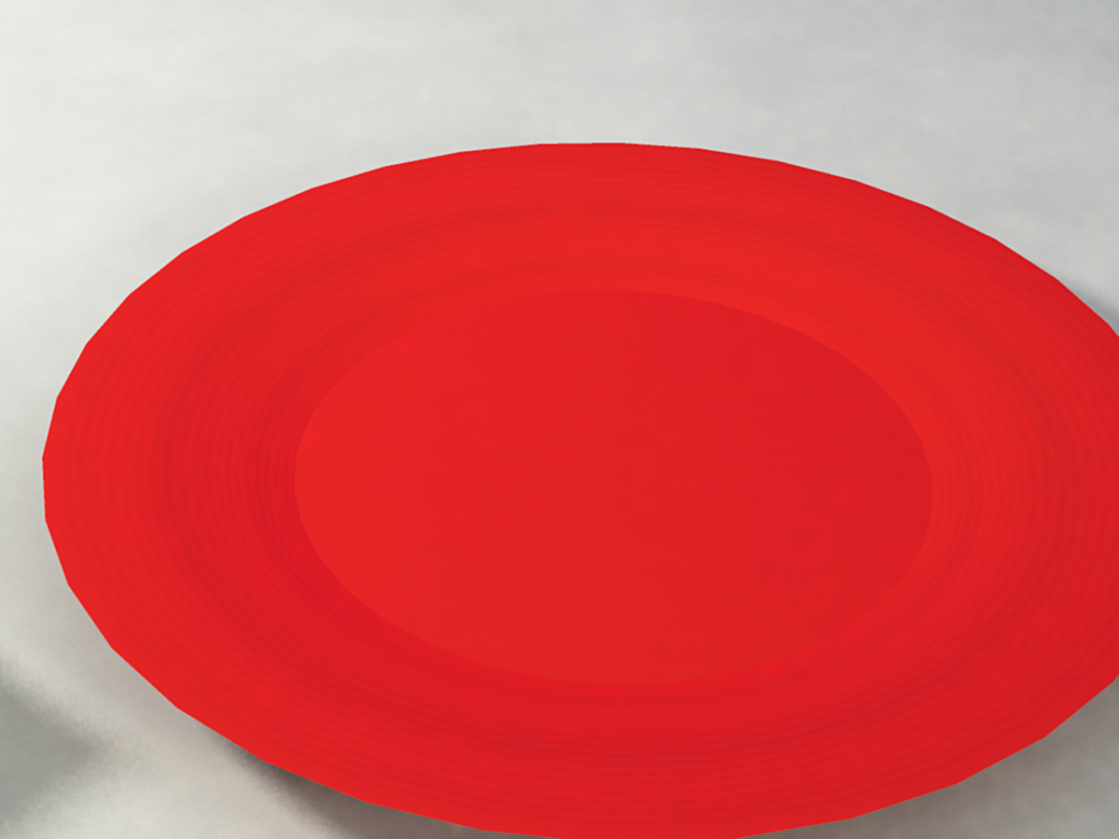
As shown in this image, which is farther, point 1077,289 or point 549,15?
point 549,15

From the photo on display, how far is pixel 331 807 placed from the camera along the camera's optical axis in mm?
371

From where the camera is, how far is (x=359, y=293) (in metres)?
0.492

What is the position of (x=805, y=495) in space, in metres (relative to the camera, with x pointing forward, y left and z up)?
(0.440, -0.053, -0.016)

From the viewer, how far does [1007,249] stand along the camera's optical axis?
497 millimetres

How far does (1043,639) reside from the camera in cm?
39.0

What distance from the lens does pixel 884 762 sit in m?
0.361

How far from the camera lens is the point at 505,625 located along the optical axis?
405 mm

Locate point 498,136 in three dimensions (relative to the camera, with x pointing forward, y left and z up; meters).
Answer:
(0.574, 0.017, 0.080)

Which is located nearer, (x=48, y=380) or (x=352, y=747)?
(x=352, y=747)

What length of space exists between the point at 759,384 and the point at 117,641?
0.544ft

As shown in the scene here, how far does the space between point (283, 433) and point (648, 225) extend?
0.386ft

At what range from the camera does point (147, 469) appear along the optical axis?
1.408 feet

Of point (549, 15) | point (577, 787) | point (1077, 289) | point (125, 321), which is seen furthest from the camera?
point (549, 15)

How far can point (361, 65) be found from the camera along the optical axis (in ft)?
1.994

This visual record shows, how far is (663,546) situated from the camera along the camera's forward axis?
1.395 ft

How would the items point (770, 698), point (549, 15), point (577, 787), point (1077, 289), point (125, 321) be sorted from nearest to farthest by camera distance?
point (577, 787)
point (770, 698)
point (125, 321)
point (1077, 289)
point (549, 15)

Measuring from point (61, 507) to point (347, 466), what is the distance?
0.211ft

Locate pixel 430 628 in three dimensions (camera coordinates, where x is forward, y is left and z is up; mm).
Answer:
(404, 26, -42)

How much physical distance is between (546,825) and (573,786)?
0.042 feet

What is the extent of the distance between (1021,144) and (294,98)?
20.9cm

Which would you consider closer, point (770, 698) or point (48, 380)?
point (770, 698)

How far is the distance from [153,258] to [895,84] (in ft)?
0.746
